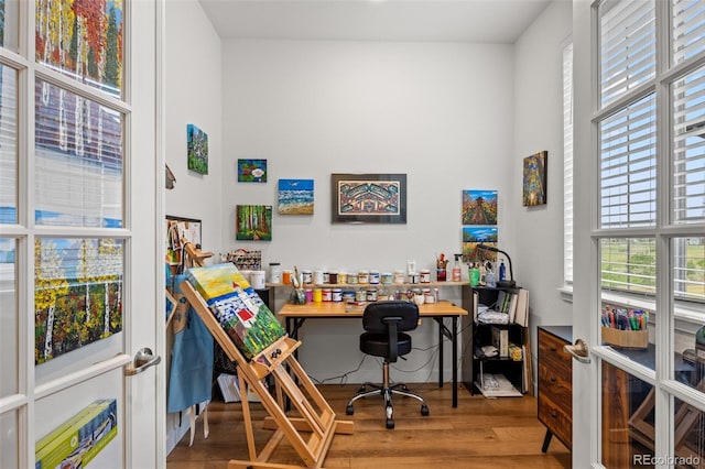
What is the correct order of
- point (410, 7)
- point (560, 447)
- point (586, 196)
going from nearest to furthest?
point (586, 196) < point (560, 447) < point (410, 7)

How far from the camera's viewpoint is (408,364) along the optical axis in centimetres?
334

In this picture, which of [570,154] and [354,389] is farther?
[354,389]

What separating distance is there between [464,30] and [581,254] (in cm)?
281

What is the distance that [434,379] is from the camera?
3346mm

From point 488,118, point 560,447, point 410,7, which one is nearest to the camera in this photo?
point 560,447

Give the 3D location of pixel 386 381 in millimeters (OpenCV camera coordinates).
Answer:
(267, 1167, 2820)

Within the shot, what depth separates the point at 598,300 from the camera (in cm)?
105

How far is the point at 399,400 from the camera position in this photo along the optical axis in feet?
9.73

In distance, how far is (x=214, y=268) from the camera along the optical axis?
221 centimetres

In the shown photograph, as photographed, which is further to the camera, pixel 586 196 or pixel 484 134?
pixel 484 134

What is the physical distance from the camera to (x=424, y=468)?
206cm

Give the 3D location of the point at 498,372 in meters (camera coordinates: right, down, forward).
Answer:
(1.33, 1.26, 3.23)

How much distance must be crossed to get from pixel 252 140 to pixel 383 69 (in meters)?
1.40

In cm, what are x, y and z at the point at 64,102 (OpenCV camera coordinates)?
(-69, -31, 85)

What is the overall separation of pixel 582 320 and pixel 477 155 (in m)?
2.54

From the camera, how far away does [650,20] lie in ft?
2.88

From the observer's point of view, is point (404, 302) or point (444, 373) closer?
point (404, 302)

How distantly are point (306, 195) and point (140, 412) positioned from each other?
2431 millimetres

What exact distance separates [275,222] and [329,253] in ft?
1.91

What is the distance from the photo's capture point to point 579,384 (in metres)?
1.14

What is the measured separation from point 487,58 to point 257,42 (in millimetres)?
2175

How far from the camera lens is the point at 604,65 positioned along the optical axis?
3.41 ft
